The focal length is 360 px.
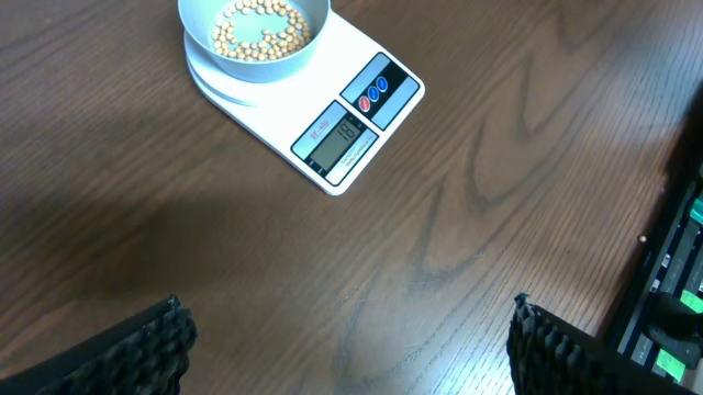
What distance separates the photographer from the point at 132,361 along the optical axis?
0.076 metres

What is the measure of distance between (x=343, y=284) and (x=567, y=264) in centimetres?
22.0

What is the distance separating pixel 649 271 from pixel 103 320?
49.0 centimetres

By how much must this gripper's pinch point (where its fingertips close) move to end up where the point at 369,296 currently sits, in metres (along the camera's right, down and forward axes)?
(0.015, 0.054, 0.220)

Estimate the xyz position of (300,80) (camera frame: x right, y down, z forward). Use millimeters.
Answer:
(-50, -108, 331)

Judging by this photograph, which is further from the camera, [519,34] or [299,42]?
[519,34]

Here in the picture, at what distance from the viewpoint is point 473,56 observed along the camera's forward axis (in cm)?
40.0

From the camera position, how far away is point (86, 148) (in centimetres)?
32.1

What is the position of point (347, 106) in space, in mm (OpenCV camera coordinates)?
(-6, -86, 341)

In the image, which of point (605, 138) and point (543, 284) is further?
point (605, 138)

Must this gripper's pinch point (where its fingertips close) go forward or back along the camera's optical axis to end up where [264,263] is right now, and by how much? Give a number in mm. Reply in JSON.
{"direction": "forward", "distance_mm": 216}

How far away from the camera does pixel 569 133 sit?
387mm

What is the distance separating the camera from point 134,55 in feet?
1.154

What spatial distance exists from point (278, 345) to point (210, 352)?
0.178 ft

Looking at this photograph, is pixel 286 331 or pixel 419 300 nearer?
pixel 286 331

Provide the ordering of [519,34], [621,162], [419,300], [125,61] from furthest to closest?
[519,34]
[621,162]
[125,61]
[419,300]

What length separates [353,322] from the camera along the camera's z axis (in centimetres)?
30.7

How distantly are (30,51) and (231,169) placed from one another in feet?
0.753

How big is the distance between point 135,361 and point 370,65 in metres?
0.332

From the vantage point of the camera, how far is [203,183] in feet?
1.064

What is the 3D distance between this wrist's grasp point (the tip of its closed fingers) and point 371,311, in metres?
0.227

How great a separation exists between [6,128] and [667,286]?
0.630 m

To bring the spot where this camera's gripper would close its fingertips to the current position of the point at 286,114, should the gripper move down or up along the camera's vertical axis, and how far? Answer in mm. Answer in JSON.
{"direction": "up", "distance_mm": 110}

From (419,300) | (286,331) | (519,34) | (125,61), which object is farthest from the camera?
(519,34)

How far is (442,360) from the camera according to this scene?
0.308 meters

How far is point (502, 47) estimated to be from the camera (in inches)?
16.10

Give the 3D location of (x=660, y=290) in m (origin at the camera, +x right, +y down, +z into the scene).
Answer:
(0.292, 0.089, 0.336)
